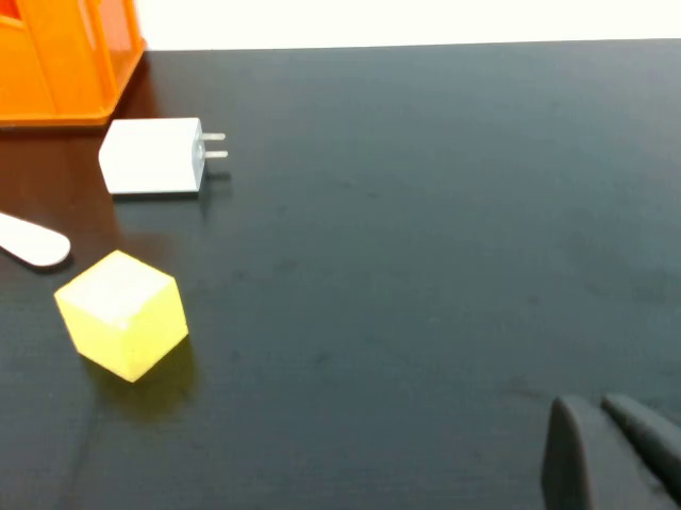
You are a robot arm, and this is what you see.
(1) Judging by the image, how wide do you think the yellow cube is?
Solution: 5.6 cm
